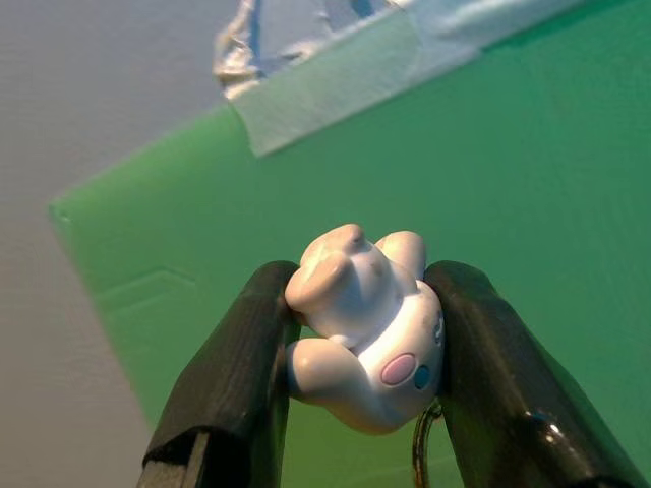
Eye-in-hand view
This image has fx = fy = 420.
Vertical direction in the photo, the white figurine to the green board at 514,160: up.
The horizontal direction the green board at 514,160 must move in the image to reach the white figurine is left.
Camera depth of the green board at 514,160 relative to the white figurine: farther.
